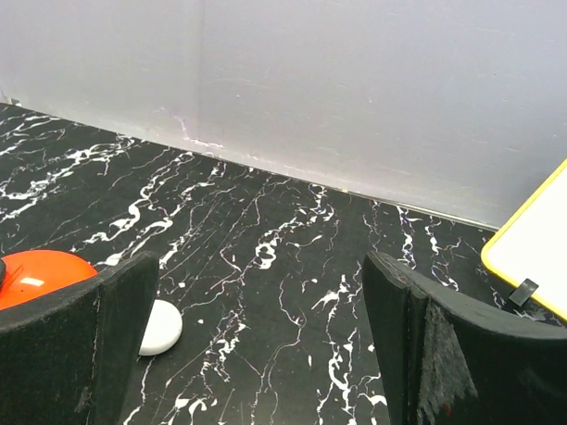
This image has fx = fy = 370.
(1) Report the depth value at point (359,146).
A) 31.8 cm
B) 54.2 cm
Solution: B
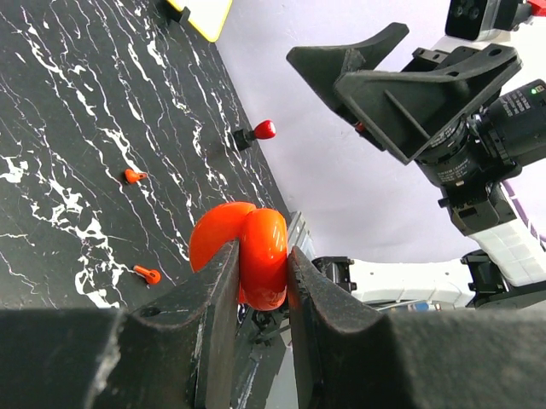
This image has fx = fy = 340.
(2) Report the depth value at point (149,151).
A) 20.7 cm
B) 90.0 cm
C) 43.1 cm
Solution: C
